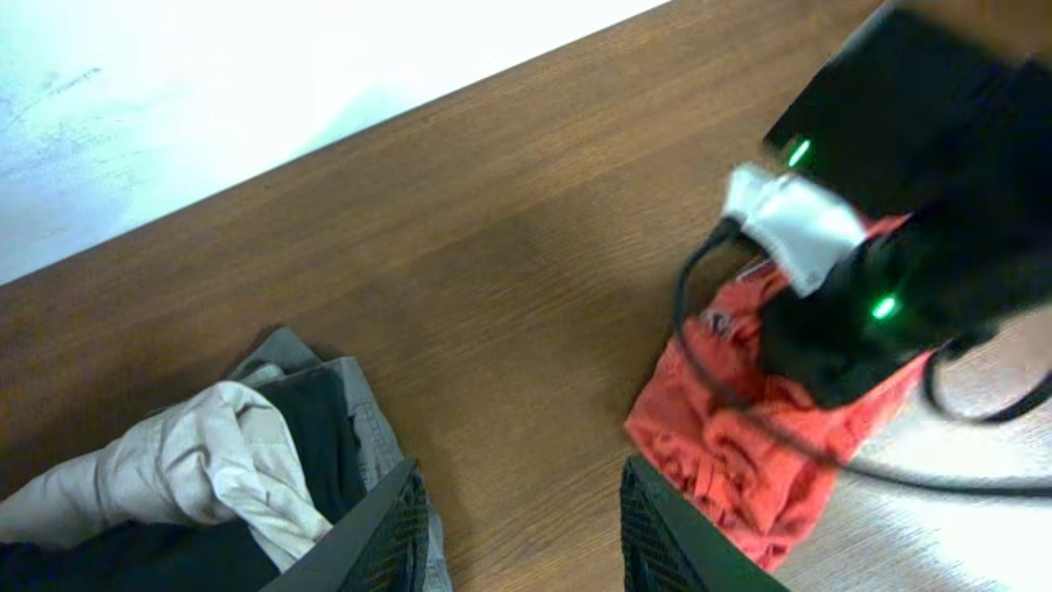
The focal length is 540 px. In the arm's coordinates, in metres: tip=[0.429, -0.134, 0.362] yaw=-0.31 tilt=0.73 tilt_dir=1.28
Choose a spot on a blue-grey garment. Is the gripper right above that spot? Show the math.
Blue-grey garment: pixel (283, 356)
Where the gripper would land: (534, 455)
Gap right in the image ~ -0.217 m
Gap up in the image ~ 0.078 m
Image right, in the arm's axes = (cos(yaw), sin(yaw)) = (cos(-0.31), sin(-0.31)) = (0.952, -0.305)
Image up, in the arm's axes = (-sin(yaw), cos(yaw)) = (0.305, 0.952)
Move = gap right * image right + gap up * image up = -0.217 * (0.952, -0.305) + 0.078 * (0.305, 0.952) = (-0.183, 0.140) m
Target = tip + move = (0.429, -0.134) + (-0.183, 0.140) = (0.246, 0.006) m
Distance to move = sqrt((-0.183)**2 + 0.140**2) = 0.230 m
Lined up (within 0.02 m)? 0.230 >= 0.02, so no
